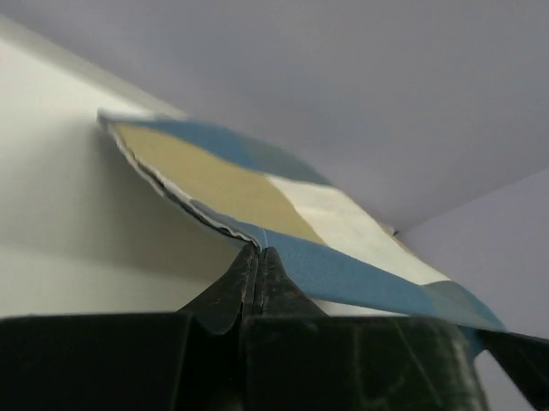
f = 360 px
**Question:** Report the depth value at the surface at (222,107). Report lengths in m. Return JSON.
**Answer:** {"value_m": 0.561}

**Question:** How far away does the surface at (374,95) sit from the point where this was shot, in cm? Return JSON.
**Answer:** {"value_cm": 56.8}

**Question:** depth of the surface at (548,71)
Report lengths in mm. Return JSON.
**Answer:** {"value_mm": 559}

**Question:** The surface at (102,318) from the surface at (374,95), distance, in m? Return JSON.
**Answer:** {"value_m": 0.592}

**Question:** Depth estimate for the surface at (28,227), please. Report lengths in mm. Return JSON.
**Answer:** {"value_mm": 316}

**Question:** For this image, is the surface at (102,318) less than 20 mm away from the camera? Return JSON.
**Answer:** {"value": false}

